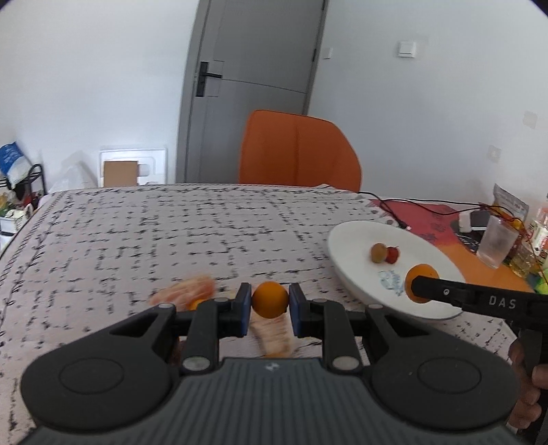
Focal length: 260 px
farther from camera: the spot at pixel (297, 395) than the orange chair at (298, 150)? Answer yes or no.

No

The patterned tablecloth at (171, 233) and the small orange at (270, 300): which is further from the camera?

The patterned tablecloth

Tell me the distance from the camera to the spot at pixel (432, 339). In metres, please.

0.062m

